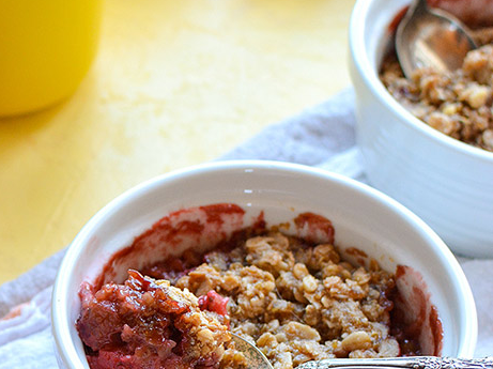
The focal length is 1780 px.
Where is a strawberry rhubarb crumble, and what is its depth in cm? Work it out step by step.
Position in the image: (273, 312)
Endpoints: (77, 328), (419, 349)
Size in the image = √((419 − 77)² + (349 − 328)²) = 343 px
True size ≈ 8.8 cm
Distance from the camera = focal length × true size ÷ size in the image = 1780 × 8.8 ÷ 343 = 45.7 cm
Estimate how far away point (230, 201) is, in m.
0.490
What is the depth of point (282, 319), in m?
0.475
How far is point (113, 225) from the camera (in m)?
0.477
